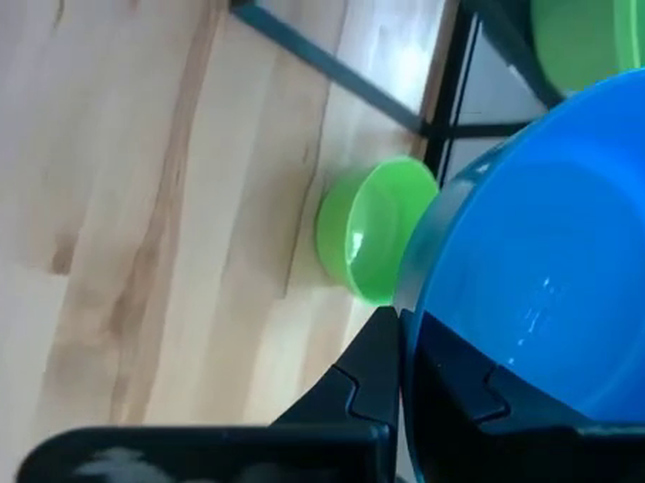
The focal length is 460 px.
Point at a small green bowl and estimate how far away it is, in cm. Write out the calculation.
Position in the image: (378, 199)
Endpoints: (343, 284), (395, 159)
Apparent span = sqrt((395 - 343)^2 + (284 - 159)^2) = 135 px
Physical span ≈ 10.6 cm
Distance = focal length * physical span / apparent span = 460 * 10.6 / 135 = 36.1 cm
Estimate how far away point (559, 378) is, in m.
0.148
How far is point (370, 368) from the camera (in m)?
0.074
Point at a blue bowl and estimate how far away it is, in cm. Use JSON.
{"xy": [615, 247], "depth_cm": 14.4}
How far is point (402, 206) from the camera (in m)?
0.408
